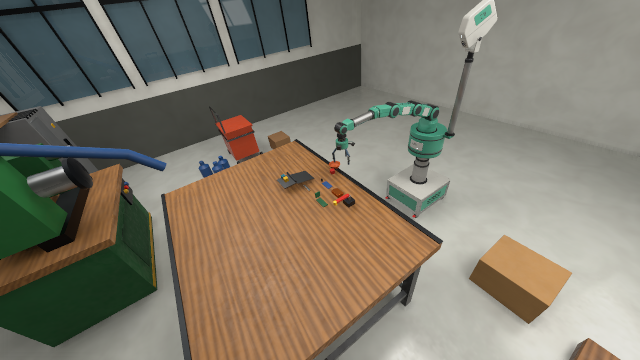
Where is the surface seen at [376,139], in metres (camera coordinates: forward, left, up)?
(4.205, -1.051, 0.753)

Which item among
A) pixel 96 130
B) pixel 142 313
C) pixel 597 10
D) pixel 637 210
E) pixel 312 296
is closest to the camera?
pixel 312 296

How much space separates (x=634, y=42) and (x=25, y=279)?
640.2 cm

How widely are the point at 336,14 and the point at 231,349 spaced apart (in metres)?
6.464

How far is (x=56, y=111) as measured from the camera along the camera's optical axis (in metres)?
3.597

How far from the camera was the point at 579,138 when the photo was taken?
11.261 ft

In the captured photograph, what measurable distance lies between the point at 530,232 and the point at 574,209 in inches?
27.16

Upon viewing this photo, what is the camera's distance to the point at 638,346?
1572 millimetres

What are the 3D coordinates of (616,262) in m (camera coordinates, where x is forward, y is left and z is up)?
(2.021, -2.651, -0.738)

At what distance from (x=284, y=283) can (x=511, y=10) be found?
4953mm

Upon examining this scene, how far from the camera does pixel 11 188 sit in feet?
5.056

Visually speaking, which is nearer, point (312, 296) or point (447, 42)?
point (312, 296)

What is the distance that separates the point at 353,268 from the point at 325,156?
9.052 feet

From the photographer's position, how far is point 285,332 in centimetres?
113.4

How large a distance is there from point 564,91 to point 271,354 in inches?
195.44

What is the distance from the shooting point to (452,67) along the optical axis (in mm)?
4485

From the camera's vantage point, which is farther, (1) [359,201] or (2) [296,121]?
(2) [296,121]

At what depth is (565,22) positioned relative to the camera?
3.069 metres

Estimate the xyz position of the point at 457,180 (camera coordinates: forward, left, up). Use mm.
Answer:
(3089, -1879, -7)

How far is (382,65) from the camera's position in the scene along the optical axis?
5.854 metres

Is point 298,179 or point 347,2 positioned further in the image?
point 347,2

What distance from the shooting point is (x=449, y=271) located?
2131 millimetres

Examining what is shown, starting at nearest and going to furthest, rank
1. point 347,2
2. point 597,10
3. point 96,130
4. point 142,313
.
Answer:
point 142,313, point 597,10, point 96,130, point 347,2
